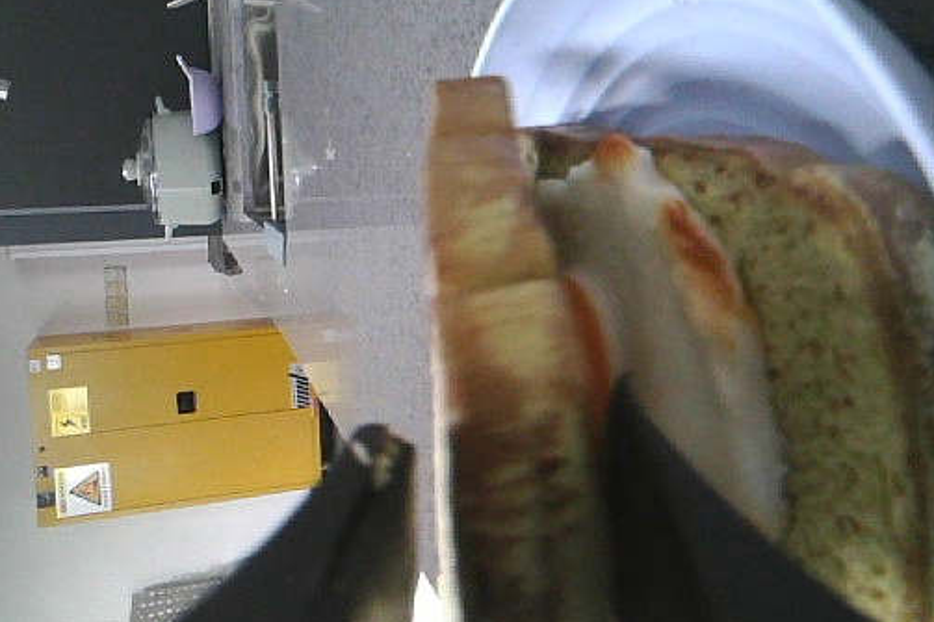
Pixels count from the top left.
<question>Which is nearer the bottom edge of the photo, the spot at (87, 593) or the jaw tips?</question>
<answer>the spot at (87, 593)</answer>
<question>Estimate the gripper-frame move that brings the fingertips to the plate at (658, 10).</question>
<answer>3.4 centimeters right, 4.7 centimeters up, 10.7 centimeters forward</answer>
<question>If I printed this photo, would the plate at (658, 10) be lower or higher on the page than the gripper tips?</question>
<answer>higher</answer>
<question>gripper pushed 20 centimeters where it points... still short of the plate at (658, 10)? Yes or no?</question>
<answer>no</answer>
